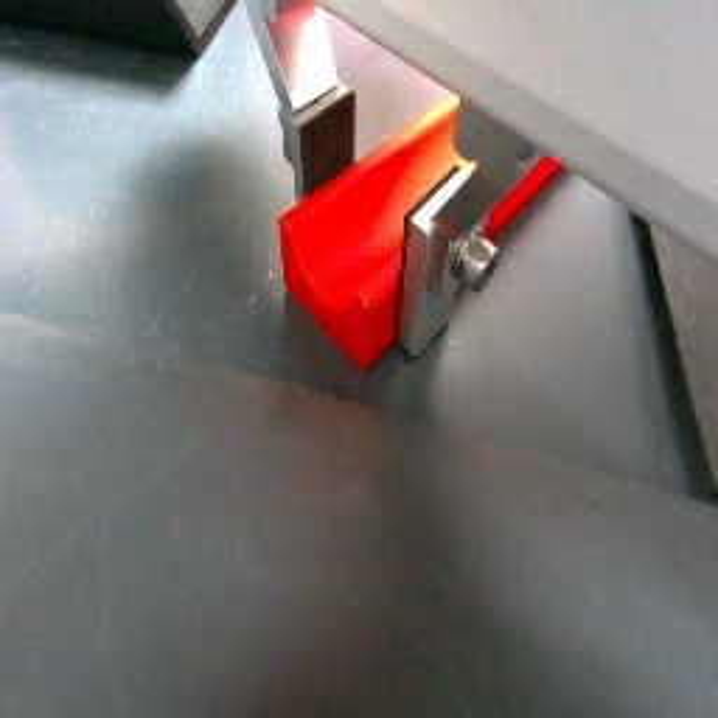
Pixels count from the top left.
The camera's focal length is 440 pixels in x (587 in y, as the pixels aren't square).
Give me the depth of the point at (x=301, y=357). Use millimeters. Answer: The depth is 137 mm.
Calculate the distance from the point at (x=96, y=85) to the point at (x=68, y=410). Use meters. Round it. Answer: About 0.18 m apart.
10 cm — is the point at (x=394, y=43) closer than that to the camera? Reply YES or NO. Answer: YES.
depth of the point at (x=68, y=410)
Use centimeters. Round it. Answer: The point at (x=68, y=410) sits about 8 cm away.
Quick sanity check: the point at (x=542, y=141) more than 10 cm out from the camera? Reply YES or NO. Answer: NO.
